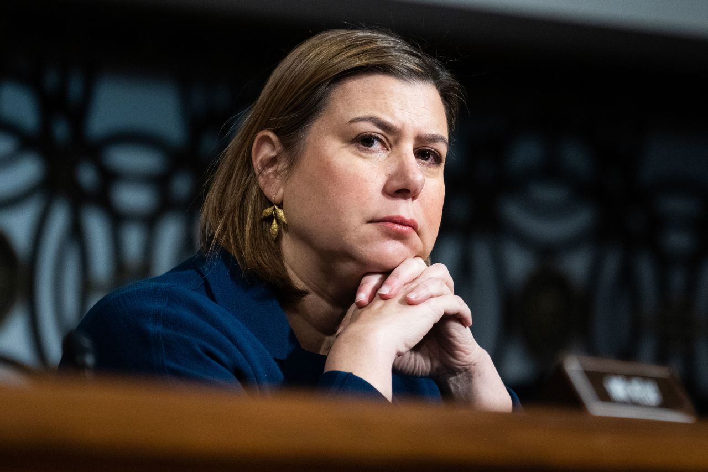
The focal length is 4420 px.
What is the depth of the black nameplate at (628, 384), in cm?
376.0
